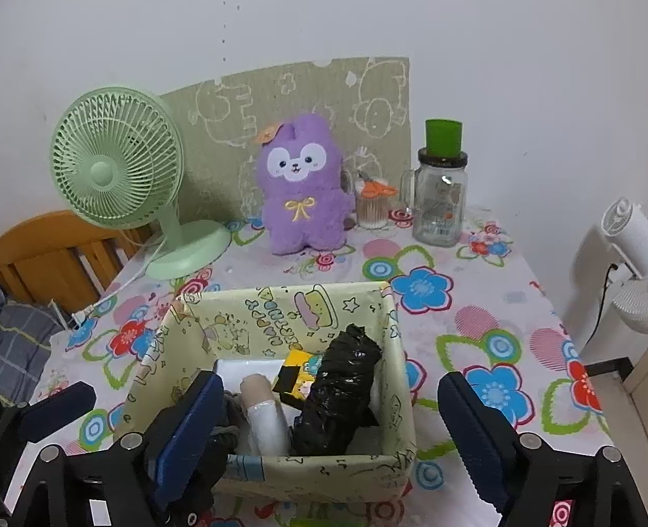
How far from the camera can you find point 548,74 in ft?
1.262

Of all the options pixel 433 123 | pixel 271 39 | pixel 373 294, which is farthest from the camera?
pixel 271 39

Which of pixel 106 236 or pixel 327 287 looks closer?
pixel 327 287

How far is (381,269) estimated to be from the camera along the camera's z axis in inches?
16.89

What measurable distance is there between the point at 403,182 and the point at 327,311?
0.284 meters

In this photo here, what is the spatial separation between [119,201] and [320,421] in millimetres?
369

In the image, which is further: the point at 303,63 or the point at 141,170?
the point at 303,63

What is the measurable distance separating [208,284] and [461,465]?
401 mm

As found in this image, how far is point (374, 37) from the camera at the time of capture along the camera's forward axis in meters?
0.406

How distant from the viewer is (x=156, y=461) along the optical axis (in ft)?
0.195

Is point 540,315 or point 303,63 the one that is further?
point 303,63

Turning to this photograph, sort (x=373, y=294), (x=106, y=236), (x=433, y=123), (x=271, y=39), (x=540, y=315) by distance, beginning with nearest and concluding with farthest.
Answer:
(x=373, y=294) < (x=540, y=315) < (x=433, y=123) < (x=271, y=39) < (x=106, y=236)

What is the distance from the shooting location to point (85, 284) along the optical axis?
72.0 cm

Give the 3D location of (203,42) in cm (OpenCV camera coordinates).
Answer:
(-20.6, -38.3, 41.6)

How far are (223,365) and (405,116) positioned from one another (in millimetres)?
462

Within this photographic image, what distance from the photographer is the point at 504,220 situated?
56.4cm

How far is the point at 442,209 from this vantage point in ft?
1.371

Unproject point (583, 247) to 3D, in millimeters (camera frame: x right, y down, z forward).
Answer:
(617, -56, 567)

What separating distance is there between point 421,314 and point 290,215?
0.761 feet

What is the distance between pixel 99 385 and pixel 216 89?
19.39 inches

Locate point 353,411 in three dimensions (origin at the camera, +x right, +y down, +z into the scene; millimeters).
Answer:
(21, 105, 208)

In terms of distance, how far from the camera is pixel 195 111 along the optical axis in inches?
19.43

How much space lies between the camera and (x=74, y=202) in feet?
1.163
